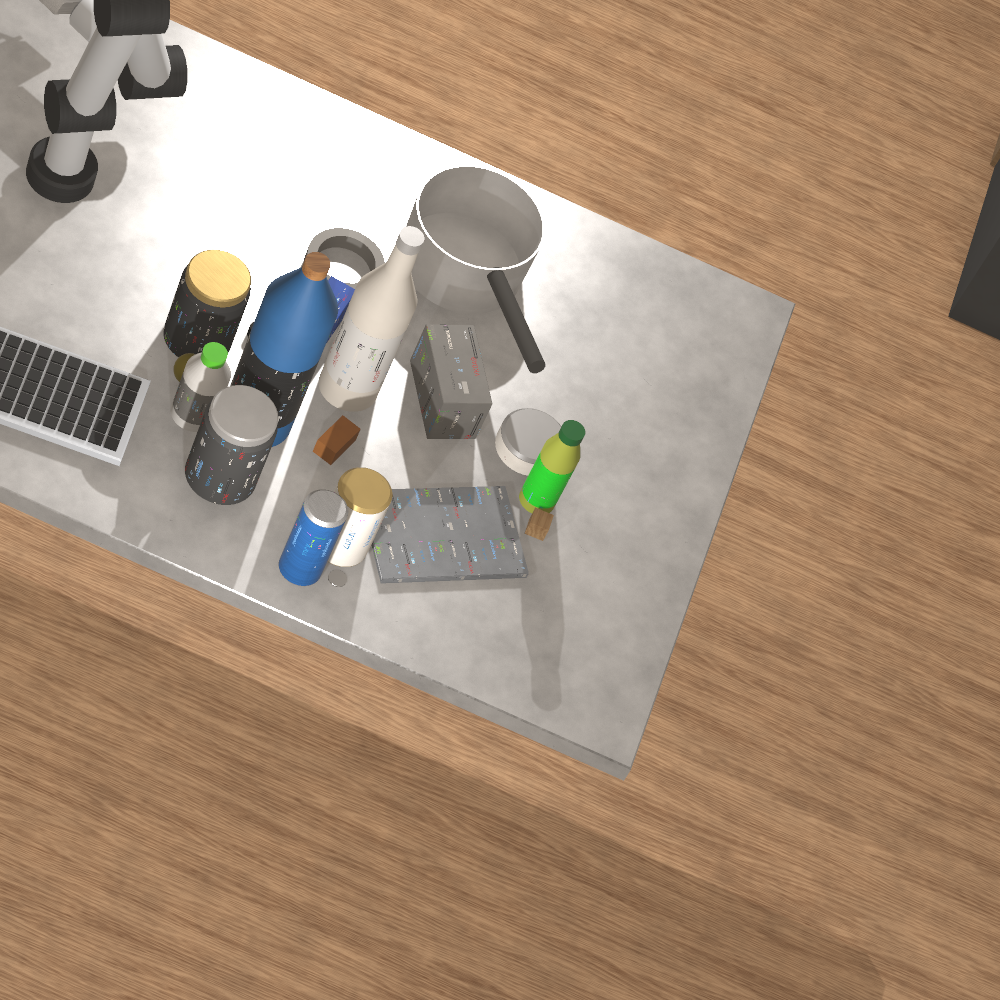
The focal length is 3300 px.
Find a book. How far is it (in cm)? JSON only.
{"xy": [448, 536], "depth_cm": 398.9}
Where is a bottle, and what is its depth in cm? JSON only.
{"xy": [289, 338], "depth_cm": 382.1}
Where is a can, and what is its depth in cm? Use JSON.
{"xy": [313, 537], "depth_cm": 381.2}
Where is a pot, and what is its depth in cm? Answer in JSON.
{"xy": [478, 246], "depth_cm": 427.5}
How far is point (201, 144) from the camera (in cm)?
424.2
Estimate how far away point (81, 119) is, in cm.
400.7
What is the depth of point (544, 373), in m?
4.191
